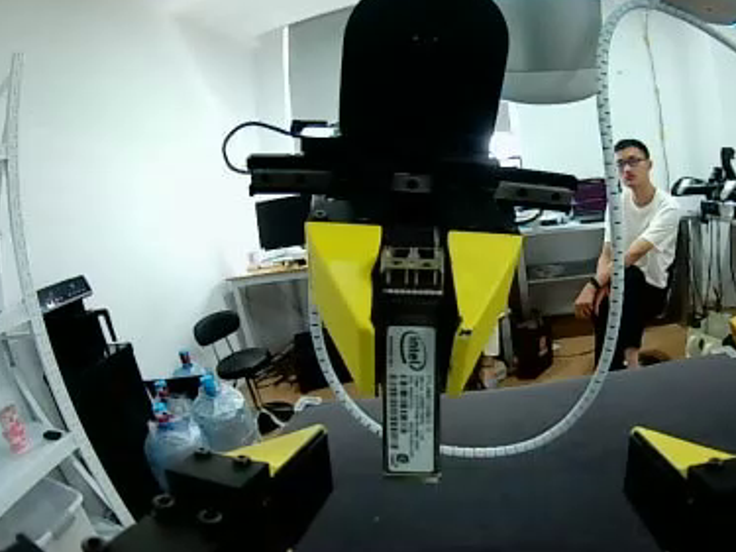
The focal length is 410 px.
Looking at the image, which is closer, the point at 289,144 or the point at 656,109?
the point at 656,109

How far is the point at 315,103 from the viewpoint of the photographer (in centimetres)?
292.3

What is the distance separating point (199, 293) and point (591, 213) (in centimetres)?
249.2

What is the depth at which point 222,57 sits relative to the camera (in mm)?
2653

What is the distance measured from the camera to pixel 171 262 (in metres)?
2.216

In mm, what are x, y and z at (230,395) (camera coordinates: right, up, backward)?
(-603, -489, -1638)

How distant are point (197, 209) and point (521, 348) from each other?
6.942 feet

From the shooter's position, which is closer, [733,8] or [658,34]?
[733,8]

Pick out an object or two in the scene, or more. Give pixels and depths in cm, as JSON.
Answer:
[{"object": "optical module", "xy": [409, 386], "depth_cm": 11.9}]

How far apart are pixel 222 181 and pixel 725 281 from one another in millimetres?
3208

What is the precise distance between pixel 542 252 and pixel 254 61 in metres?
2.714

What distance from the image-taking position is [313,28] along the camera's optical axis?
2806 millimetres

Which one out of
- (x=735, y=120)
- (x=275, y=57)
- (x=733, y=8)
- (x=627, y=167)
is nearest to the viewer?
(x=733, y=8)

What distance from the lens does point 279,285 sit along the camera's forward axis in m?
3.200

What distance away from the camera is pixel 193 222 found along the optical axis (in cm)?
242.6

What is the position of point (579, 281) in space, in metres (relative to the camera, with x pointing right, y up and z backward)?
(1.325, -0.035, -2.355)

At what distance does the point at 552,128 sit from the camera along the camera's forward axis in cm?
248.1

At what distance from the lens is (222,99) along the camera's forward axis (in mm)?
2696
